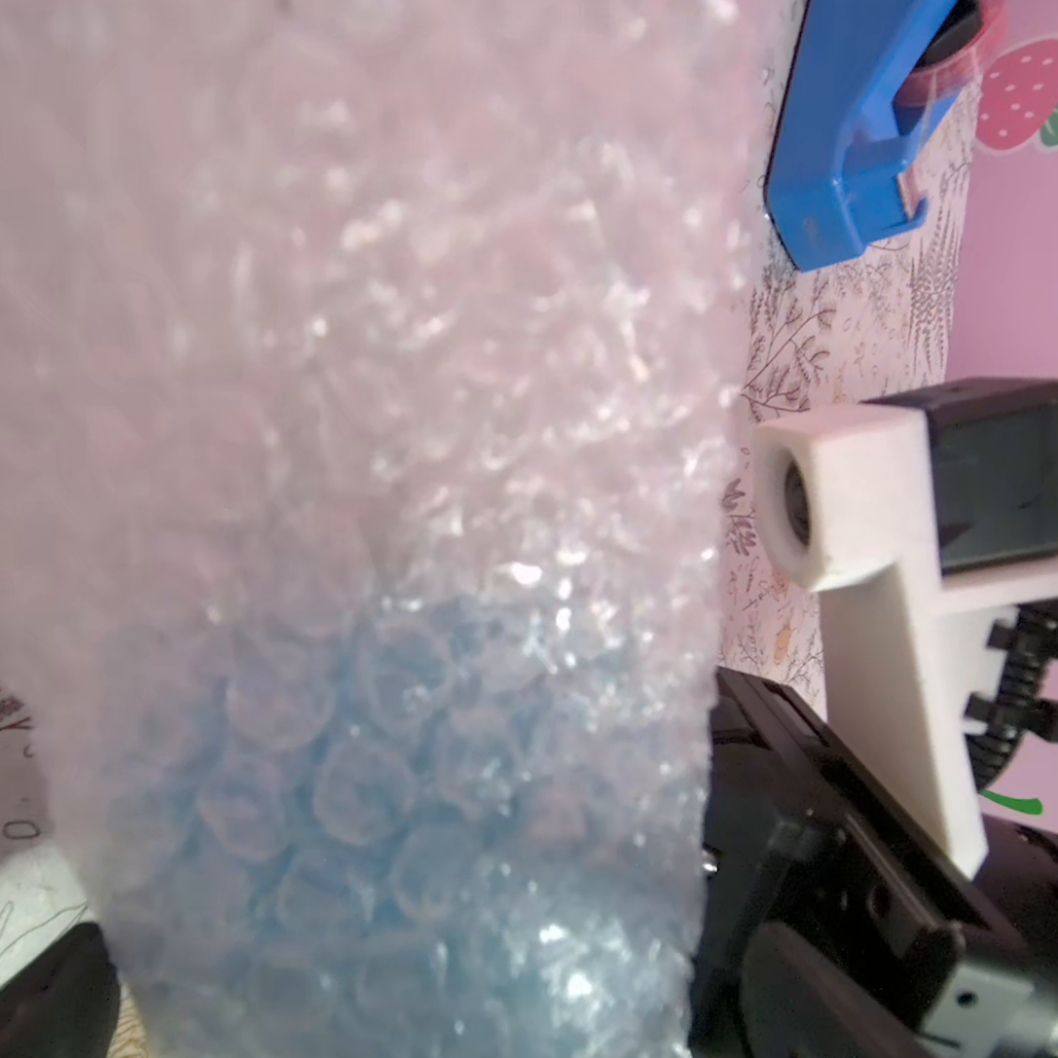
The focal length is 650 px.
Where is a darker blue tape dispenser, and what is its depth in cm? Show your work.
Location: (892, 26)
Edge pixels: (788, 95), (932, 130)
Size in the image = sqrt((932 - 788)**2 + (130 - 95)**2) = 148 px
Real size ~ 5.5 cm
Distance = focal length * real size / size in the image = 650 * 5.5 / 148 = 24.2 cm
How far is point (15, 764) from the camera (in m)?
0.105
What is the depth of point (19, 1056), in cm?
7.2
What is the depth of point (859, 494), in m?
0.122
